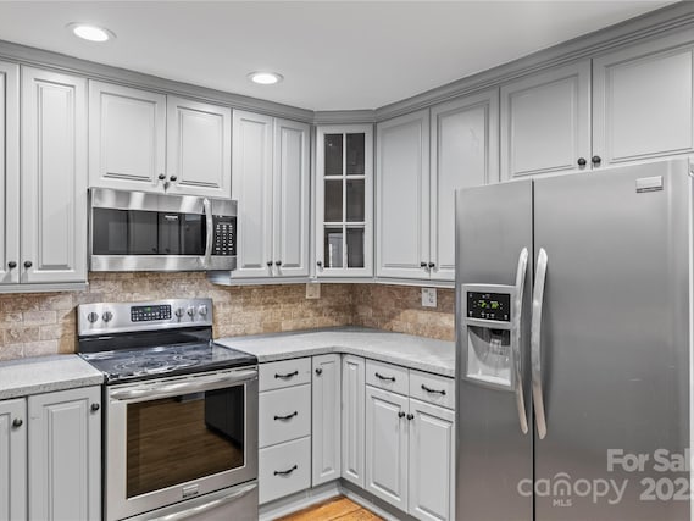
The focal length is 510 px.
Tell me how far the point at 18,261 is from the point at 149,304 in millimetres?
740

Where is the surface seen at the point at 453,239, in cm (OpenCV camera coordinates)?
(59, -12, 283)

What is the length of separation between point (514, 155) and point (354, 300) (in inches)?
71.2

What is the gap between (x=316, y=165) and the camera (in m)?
3.37

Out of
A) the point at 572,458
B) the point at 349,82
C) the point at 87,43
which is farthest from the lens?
the point at 349,82

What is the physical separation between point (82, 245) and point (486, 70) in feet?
7.28

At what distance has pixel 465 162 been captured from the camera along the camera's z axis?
2773mm

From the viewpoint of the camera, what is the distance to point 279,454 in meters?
2.84

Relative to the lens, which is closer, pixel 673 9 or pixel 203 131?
pixel 673 9

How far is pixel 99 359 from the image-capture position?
2.57 meters

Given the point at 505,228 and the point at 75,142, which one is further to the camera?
the point at 75,142

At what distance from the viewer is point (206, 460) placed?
2562mm

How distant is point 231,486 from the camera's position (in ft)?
8.65

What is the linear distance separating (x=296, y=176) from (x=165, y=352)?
1353mm

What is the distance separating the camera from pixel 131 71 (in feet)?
8.57

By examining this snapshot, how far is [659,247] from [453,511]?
1564 mm

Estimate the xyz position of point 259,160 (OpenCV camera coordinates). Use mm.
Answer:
(-542, -617, 3120)

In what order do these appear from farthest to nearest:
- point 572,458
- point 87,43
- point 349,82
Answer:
1. point 349,82
2. point 87,43
3. point 572,458

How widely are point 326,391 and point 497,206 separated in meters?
1.55

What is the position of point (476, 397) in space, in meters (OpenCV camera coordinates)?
(0.54, 0.57, 2.14)

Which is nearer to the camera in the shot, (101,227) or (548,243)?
(548,243)

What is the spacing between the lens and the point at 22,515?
204 cm

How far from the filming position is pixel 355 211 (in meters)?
3.37
